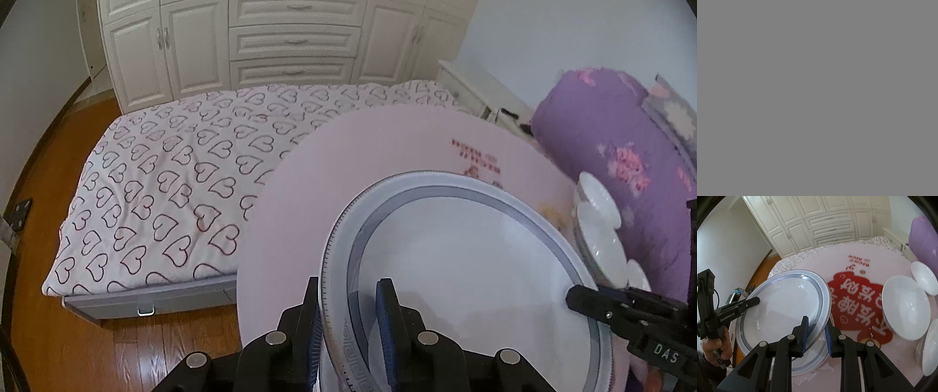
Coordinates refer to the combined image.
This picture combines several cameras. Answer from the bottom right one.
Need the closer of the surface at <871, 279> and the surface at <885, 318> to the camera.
surface at <885, 318>
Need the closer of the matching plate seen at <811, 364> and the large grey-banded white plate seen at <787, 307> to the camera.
matching plate
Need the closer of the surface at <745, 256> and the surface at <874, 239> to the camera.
surface at <874, 239>
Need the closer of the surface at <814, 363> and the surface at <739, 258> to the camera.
surface at <814, 363>
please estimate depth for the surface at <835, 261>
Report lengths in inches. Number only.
12.5
